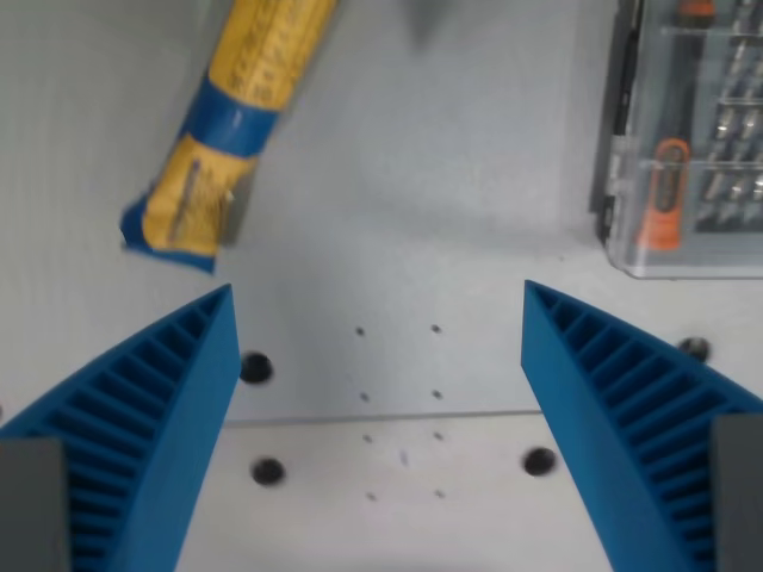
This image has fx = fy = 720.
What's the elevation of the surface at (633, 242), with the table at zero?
1.9 centimeters

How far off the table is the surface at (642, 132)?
1.7 centimeters

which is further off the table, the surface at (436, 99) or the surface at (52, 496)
the surface at (52, 496)

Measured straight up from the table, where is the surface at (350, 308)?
0.0 centimeters

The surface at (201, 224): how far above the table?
3.0 centimeters

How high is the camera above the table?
30.8 centimeters

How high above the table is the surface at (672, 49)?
1.7 centimeters

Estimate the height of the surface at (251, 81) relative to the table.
3.6 centimeters

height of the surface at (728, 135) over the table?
1.7 centimeters

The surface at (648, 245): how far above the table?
2.0 centimeters

